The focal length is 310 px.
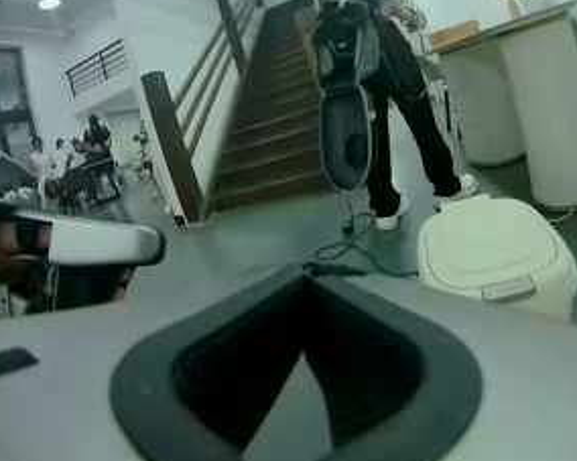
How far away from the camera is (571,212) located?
0.986 metres

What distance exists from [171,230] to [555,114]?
2785 mm

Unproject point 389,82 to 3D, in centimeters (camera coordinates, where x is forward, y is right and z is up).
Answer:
(113.1, 42.9, 59.6)

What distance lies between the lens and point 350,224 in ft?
5.588

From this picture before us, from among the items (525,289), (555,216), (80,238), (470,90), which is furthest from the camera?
(470,90)

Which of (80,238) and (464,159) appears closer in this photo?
(80,238)

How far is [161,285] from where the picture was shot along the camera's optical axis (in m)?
1.820

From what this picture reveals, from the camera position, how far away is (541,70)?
0.788 m

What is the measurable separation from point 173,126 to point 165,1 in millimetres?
1547

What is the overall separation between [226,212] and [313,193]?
81.9 cm

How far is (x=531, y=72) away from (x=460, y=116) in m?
0.836

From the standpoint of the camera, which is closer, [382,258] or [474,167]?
[382,258]

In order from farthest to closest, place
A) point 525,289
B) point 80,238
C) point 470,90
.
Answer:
point 470,90 → point 525,289 → point 80,238

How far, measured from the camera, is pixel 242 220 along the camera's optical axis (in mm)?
2399

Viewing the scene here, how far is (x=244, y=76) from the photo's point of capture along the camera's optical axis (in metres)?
3.864

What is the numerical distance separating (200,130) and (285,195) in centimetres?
111.9

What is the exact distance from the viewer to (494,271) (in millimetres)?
395

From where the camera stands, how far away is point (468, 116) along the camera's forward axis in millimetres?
1553

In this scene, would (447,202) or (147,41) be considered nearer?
(447,202)

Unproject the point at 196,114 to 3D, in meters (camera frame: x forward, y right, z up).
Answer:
(2.861, -0.951, 1.110)

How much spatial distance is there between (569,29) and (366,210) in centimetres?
134.2

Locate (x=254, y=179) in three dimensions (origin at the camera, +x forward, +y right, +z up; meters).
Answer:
(2.725, -0.301, 0.439)

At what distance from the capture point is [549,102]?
0.836 meters
